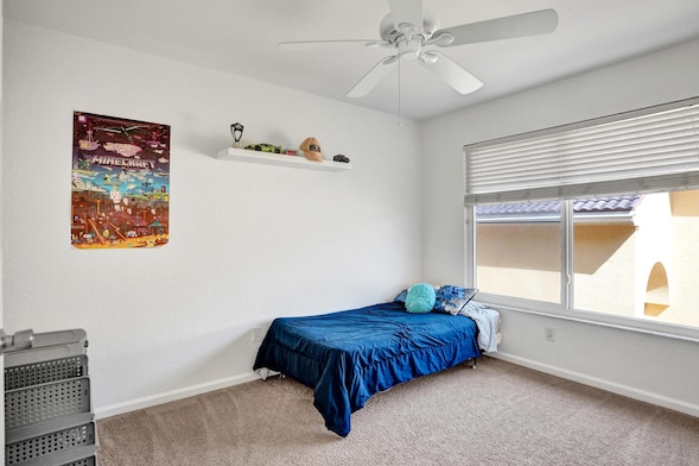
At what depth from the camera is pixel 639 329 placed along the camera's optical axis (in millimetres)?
2994

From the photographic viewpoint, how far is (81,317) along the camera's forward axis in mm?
2621

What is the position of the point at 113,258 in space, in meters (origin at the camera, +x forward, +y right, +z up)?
(2.74, -1.61, -0.17)

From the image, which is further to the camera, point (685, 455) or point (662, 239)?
point (662, 239)

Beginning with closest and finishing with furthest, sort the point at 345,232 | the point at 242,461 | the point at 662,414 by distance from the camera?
1. the point at 242,461
2. the point at 662,414
3. the point at 345,232

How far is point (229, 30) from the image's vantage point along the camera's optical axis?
8.38 feet

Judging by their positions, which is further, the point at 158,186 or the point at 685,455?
the point at 158,186

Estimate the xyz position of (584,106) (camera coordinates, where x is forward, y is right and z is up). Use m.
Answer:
(3.27, 1.91, 1.03)

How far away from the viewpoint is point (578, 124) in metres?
3.32

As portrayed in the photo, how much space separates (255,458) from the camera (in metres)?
2.24

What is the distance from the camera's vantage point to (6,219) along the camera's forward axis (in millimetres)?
2369

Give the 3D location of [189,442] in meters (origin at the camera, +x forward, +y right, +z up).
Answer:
(2.38, -0.94, -1.23)

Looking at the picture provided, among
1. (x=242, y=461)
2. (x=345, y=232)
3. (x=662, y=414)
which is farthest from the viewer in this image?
(x=345, y=232)

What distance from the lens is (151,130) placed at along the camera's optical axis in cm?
289

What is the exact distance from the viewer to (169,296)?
2965 millimetres

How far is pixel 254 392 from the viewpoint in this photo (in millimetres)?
3116

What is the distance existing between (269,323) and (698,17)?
3.61 metres

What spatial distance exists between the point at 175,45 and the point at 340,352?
2356mm

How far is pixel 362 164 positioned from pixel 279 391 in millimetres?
2275

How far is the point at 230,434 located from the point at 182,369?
779 millimetres

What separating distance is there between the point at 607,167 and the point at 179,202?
10.9 ft

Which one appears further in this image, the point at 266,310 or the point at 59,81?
the point at 266,310

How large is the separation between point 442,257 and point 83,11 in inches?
145
